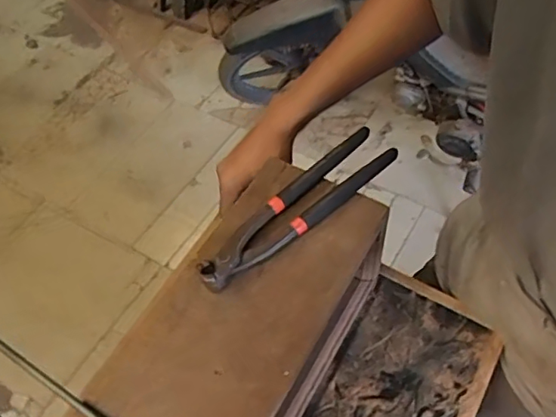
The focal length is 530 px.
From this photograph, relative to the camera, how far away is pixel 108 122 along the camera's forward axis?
2.143 meters

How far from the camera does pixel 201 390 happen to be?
0.419 metres

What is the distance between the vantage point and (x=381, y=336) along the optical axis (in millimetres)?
582

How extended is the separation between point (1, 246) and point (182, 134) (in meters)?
0.719

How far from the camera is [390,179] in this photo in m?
1.887

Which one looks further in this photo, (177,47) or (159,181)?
(177,47)

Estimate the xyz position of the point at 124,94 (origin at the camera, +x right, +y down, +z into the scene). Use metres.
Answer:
(-0.635, -0.473, 2.234)

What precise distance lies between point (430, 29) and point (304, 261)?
0.880 feet

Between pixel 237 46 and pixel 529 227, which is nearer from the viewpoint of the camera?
pixel 529 227

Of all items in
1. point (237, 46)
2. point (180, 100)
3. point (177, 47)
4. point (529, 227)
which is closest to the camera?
point (529, 227)

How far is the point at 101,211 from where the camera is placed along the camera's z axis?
5.984 ft

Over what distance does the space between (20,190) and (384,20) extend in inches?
67.37

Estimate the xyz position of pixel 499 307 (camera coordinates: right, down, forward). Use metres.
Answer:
(0.212, 0.095, 0.503)

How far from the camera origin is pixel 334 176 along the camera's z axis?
1.900 meters

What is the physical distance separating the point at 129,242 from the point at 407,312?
1314 mm

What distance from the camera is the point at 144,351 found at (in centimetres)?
43.9

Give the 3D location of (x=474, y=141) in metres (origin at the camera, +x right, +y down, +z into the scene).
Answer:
(0.579, -0.197, 1.553)

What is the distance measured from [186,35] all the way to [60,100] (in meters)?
0.612

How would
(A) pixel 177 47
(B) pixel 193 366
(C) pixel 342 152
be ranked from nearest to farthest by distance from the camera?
(B) pixel 193 366 → (C) pixel 342 152 → (A) pixel 177 47

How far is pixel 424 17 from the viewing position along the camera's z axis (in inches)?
20.63

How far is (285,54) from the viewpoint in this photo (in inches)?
71.58

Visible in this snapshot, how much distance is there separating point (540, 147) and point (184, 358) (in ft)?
0.997

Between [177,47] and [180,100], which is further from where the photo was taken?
[177,47]
